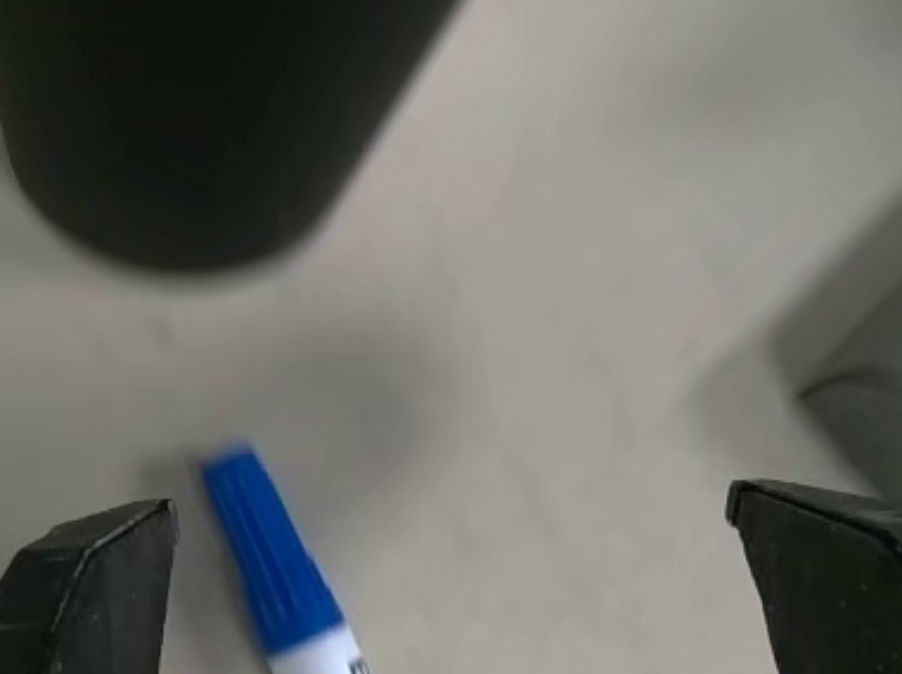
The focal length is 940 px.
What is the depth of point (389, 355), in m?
0.17
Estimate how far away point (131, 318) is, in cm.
15.9
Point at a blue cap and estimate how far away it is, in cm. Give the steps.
Pixel: (292, 604)
Edge pixels: (221, 454), (306, 639)
Apparent size = sqrt((306 - 221)**2 + (639 - 454)**2) = 204 px
Real size ~ 3.3 cm
Distance = focal length * real size / apparent size = 940 * 3.3 / 204 = 15.2 cm
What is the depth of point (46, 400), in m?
0.15
